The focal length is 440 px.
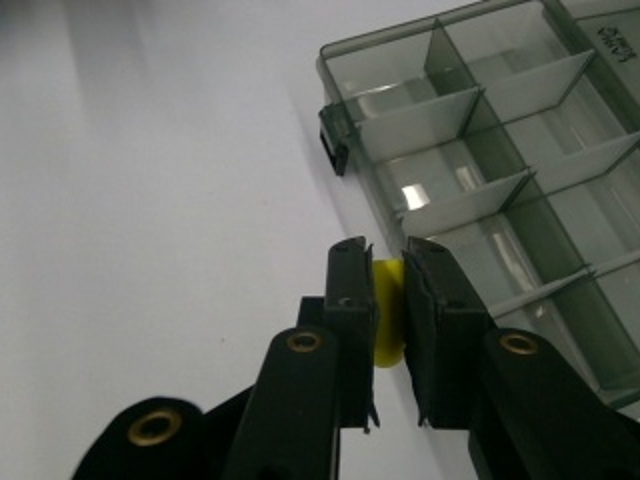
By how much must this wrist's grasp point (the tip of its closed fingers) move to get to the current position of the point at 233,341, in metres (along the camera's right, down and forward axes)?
(-0.055, 0.041, 0.096)

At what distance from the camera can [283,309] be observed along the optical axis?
21.2 cm

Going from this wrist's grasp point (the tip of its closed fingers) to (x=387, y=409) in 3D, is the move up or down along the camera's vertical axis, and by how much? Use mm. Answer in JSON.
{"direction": "down", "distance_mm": 69}

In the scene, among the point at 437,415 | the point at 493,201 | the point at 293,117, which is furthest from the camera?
the point at 293,117

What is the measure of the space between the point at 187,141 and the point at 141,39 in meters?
0.087

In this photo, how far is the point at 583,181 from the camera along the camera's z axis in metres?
0.224

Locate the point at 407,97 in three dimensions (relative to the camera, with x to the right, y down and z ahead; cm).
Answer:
(5.1, -8.3, 25.0)

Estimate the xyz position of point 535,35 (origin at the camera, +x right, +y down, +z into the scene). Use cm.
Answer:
(12.5, -11.9, 24.5)

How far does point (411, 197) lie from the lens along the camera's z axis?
228 millimetres

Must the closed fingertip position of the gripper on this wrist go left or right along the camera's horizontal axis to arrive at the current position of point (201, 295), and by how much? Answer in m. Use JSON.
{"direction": "left", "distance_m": 0.073}

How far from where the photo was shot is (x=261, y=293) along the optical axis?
216 mm

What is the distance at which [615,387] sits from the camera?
172 millimetres

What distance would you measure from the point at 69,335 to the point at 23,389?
30 millimetres

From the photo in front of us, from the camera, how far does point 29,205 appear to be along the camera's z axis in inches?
9.51

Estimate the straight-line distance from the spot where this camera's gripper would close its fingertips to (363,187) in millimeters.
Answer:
118

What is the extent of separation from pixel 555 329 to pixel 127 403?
0.201 meters

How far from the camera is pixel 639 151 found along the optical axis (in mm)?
202

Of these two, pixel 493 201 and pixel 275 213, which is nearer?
pixel 493 201

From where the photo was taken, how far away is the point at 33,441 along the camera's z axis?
198mm

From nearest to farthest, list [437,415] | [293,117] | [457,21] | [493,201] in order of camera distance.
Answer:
1. [437,415]
2. [493,201]
3. [457,21]
4. [293,117]

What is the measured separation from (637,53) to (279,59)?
21.0 centimetres

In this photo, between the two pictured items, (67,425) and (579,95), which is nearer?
(67,425)

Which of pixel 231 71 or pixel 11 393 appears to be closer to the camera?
pixel 11 393

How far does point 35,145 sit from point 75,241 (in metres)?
0.069

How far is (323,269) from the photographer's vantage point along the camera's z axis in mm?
218

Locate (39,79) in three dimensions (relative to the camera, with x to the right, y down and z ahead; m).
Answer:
(-0.172, -0.099, 0.273)
